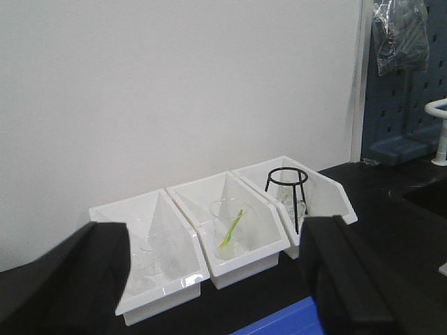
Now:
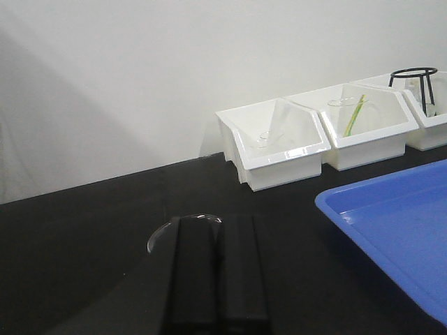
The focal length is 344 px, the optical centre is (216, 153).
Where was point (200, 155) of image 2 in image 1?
hidden
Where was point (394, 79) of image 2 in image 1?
[270, 183]
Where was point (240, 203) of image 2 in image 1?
out of view
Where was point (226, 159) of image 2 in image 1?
hidden
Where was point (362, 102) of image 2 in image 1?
[240, 215]
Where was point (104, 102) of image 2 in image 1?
out of view
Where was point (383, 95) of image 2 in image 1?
[260, 206]
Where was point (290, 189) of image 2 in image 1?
[167, 323]
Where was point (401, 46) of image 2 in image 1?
[279, 129]
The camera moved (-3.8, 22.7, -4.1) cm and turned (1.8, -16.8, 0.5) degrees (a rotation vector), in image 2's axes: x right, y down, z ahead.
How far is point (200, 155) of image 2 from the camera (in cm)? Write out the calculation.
In image 1: hidden, so can't triangulate
Depth ≈ 84.9 cm
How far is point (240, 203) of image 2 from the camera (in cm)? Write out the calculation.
In image 1: out of view, so can't triangulate
Depth ≈ 57.4 cm
